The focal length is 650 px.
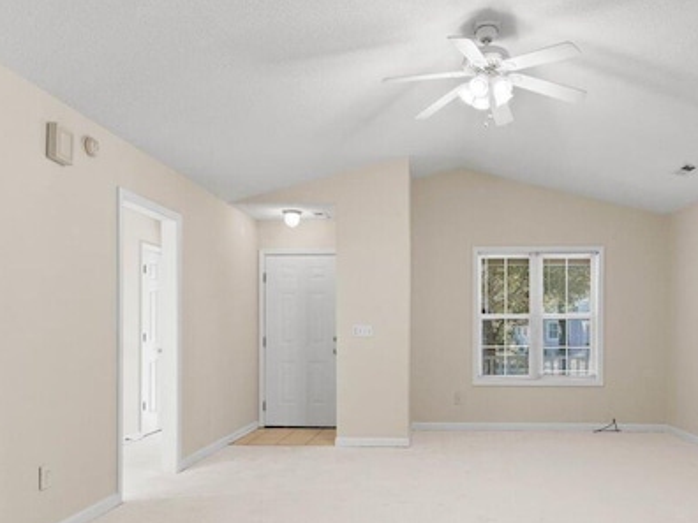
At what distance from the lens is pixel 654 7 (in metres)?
2.98

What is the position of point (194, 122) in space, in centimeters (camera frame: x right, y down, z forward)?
(-99, -90, 441)

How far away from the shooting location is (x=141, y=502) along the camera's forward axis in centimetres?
426

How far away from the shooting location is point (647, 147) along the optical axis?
4.99m

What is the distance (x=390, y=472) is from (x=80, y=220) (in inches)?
111

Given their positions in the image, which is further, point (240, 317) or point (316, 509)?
point (240, 317)

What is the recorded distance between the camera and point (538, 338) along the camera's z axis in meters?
6.99

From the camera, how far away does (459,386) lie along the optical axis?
6964 millimetres

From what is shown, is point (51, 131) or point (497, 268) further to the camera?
point (497, 268)

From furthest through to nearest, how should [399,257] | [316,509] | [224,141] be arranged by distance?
[399,257] > [224,141] > [316,509]

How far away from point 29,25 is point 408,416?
4362 mm

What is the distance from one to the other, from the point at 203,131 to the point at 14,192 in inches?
58.1

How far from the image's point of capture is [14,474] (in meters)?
3.25

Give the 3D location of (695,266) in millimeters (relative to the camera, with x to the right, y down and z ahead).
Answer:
(3416, 48, 6051)

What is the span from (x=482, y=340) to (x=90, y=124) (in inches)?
180

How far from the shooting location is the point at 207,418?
19.2ft

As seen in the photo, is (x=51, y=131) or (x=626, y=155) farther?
(x=626, y=155)

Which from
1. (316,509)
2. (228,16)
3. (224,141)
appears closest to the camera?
(228,16)

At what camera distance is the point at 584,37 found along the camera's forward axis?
341cm

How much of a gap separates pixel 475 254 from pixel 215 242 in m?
2.78

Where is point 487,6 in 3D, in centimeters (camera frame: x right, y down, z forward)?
(68, -125, 318)

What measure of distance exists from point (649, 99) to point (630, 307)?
328 centimetres

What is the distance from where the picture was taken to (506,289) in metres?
7.11
